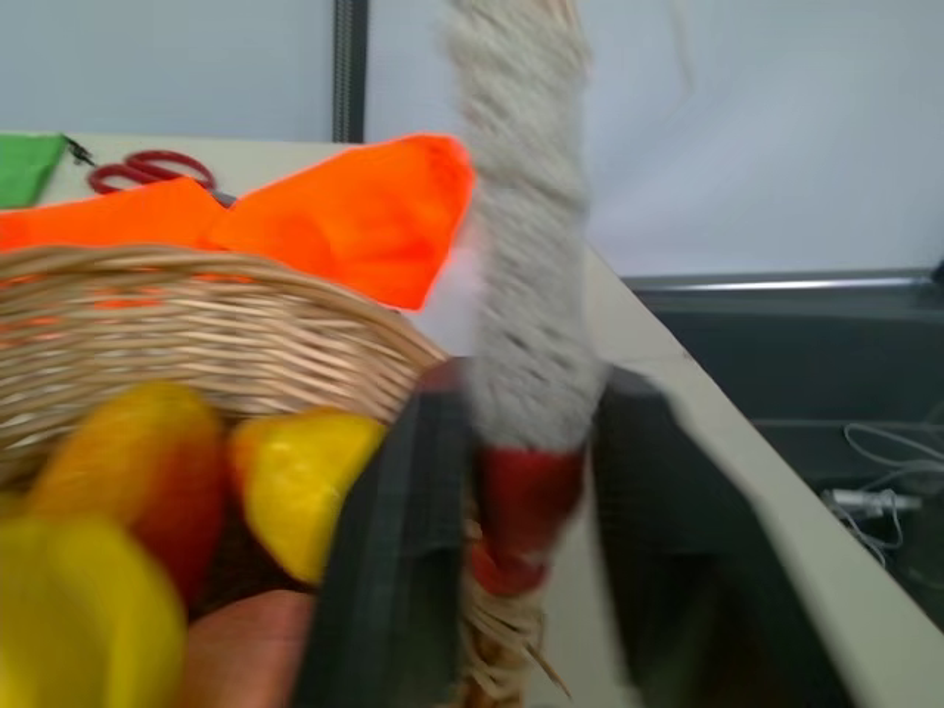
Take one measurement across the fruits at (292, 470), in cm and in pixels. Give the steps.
True span: about 4.4 cm
Endpoints: (260, 544), (319, 410)
Span in pixels = sqrt((319 - 260)^2 + (544 - 410)^2) = 146 px
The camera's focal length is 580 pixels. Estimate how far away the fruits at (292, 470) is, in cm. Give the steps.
Depth = focal length * true span / span in pixels = 580 * 4.4 / 146 = 17.5 cm
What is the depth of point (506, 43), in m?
0.065
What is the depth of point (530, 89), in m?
0.066
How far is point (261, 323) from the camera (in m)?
0.212
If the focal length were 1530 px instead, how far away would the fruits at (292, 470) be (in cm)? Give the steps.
Depth = focal length * true span / span in pixels = 1530 * 4.4 / 146 = 46.1 cm
